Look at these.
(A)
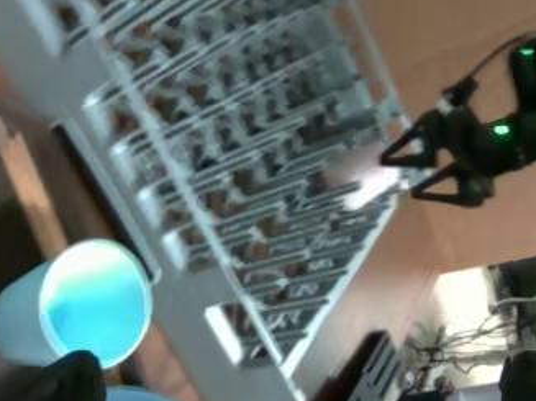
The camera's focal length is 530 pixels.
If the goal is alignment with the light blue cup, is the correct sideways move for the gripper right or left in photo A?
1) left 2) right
1)
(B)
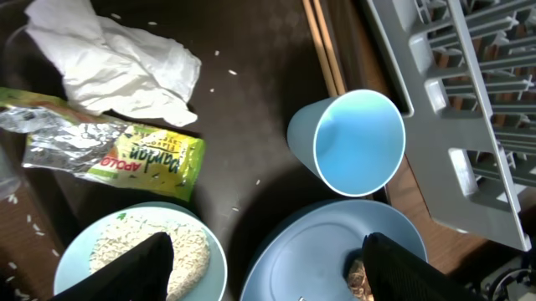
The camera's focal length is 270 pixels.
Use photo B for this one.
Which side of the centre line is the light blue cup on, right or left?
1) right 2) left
1)
